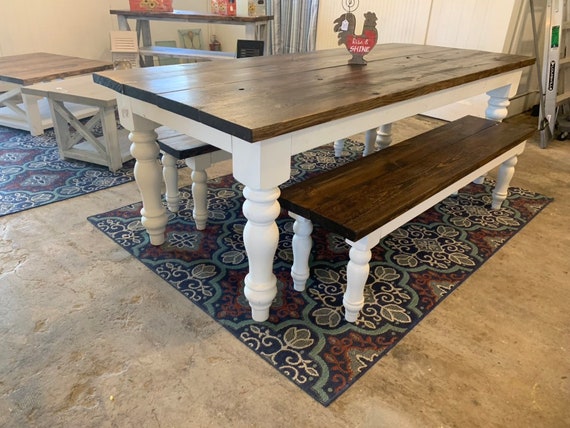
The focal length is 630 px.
Input: Tell me if the rooster decorative figure at (356, 40) is nearer to the camera than 1.6 m.
Output: No.
Input: Give me the direct distance from point (565, 219) to the rooster decorative figure at (356, 40). (in metres)
Output: 1.42 m.
Input: How far away does point (508, 352) sit from the point where this was shot? (in metres)
Output: 2.30 m.
Input: How far is point (141, 349) to the wooden bench at (397, 192)? (in metres)
Output: 1.11 m.
